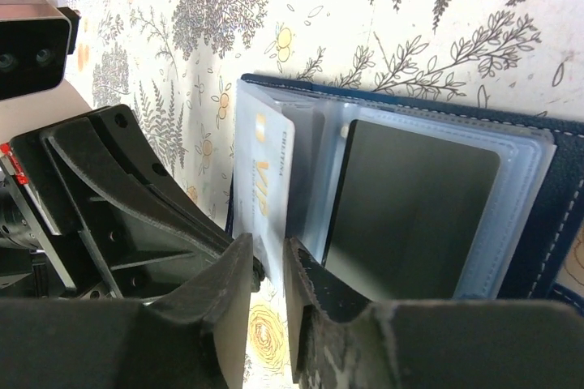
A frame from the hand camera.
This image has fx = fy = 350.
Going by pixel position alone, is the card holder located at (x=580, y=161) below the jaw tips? no
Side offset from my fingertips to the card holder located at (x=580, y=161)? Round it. 8 centimetres right
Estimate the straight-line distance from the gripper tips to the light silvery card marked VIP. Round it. 5 centimetres
